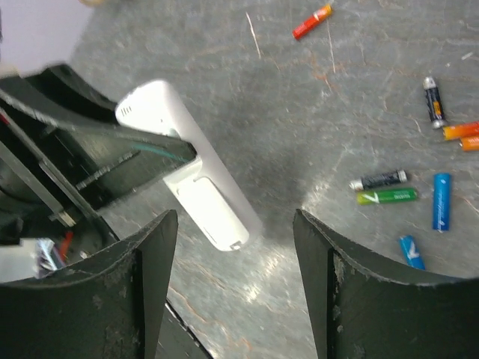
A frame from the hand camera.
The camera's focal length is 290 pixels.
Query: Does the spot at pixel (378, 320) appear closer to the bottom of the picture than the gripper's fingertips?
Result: yes
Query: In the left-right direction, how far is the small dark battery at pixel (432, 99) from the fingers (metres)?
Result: 0.157 metres to the right
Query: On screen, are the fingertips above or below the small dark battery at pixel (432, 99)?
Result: below
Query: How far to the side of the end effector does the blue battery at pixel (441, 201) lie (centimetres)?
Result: 15.3 centimetres to the right
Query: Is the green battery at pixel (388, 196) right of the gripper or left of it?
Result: right
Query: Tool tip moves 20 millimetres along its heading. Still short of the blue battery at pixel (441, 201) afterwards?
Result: yes
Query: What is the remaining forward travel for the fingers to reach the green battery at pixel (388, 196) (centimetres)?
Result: 5.5 centimetres
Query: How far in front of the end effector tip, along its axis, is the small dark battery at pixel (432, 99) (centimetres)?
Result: 11.1 centimetres
